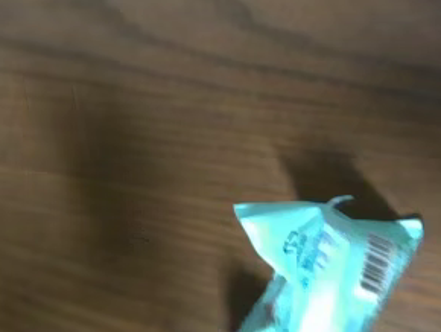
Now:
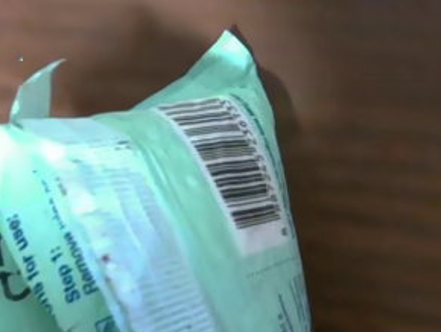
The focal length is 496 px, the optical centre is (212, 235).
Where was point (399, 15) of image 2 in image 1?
[421, 202]
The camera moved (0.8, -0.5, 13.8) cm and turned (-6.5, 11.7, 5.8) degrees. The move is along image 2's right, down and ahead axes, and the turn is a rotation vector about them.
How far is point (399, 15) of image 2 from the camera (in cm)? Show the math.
Same point in image 1: (421, 202)
Lens distortion: small
With the camera's turn undone = (421, 202) rotated by (6.5, -11.7, -5.8) degrees = (305, 133)
Shift in y = 133 - 15 = 118 px
Pixels from centre = 133 - 235 = -102 px
Depth = (focal length * move down - pixels from centre * move ahead) / shift = (496 * (-0.5) - (-102) * 13.8) / 118 = (-248 - (-1407.6)) / 118 = 1159.6 / 118 = 9.8 cm
